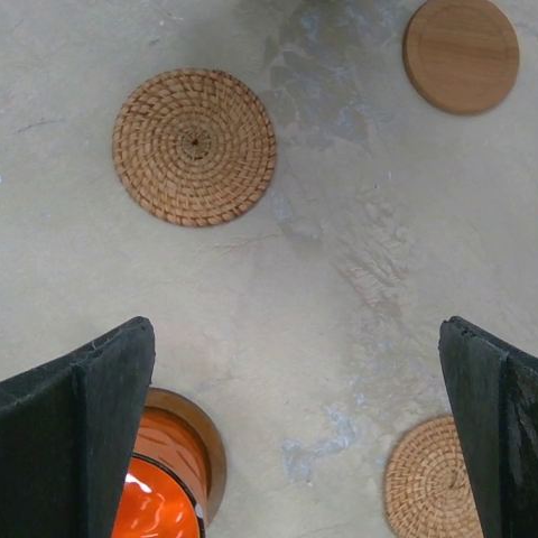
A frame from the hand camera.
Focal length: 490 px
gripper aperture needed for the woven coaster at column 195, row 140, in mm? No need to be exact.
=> 107 millimeters
